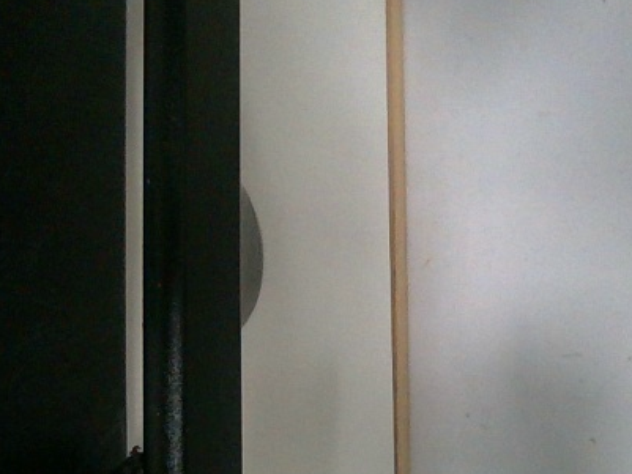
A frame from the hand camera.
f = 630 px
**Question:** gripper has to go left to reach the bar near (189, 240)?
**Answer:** yep

